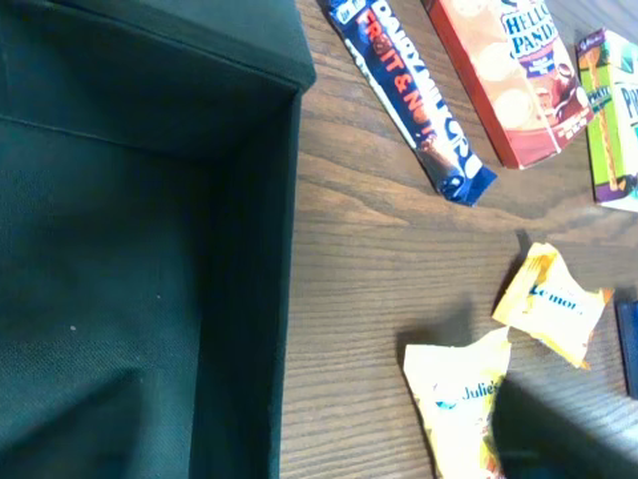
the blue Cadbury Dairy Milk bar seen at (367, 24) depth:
8.8 inches
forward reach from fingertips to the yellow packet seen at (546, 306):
6.1 inches
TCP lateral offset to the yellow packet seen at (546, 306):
Right 5.8 inches
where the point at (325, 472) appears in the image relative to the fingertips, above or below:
Below
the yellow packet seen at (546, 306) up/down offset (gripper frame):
Down 3.4 inches
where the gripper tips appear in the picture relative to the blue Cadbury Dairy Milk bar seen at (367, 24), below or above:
Below
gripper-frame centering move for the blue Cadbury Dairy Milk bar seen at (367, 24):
Right 1.1 inches / up 2.9 inches
